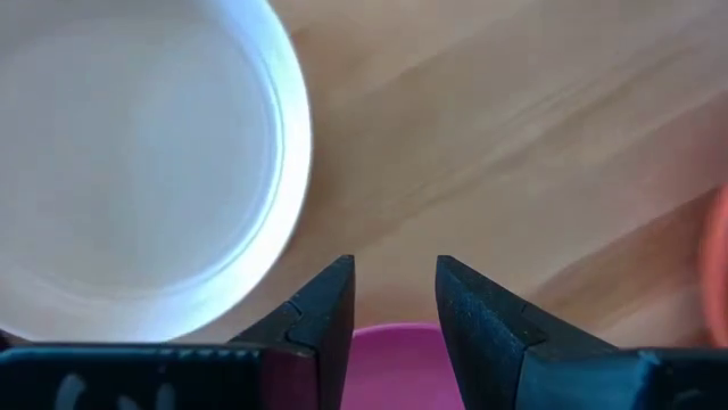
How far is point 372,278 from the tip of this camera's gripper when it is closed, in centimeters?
9.7

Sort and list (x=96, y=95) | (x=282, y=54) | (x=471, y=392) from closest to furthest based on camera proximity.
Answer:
(x=471, y=392) → (x=282, y=54) → (x=96, y=95)

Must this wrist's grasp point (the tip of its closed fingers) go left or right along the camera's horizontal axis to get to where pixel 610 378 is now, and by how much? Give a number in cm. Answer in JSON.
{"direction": "right", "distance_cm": 1.8}

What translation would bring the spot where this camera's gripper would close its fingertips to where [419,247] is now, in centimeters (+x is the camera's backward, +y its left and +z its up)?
(-9.4, -1.9, -0.3)

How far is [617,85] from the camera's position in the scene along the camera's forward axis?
0.195m

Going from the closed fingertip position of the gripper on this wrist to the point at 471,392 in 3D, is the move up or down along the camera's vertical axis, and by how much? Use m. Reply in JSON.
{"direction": "down", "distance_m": 0.021}

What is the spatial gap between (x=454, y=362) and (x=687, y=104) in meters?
0.209

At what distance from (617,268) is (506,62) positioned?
131 mm

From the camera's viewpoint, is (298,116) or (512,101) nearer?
(298,116)

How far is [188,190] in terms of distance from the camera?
19.7cm

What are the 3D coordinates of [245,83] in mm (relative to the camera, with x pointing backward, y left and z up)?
(-189, 62, 64)

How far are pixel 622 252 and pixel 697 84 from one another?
0.320ft

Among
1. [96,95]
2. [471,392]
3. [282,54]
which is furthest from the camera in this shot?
[96,95]

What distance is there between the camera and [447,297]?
0.093 metres

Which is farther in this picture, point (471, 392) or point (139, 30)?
point (139, 30)

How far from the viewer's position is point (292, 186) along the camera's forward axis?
0.184 metres

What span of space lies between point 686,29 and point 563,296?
0.156m

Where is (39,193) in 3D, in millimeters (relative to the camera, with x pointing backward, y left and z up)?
(-196, 176, 8)

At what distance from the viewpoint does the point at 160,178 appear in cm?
19.6

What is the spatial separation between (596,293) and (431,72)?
15.5cm

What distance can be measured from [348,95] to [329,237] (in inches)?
3.01

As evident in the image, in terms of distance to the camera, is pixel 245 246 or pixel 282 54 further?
pixel 245 246

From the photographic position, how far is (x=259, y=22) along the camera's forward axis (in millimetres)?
166

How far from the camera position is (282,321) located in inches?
2.59

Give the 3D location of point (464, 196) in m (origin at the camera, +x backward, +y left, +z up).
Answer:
(-0.200, -0.053, 0.006)

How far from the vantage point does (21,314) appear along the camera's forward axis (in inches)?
7.98

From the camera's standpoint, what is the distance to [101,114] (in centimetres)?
19.2
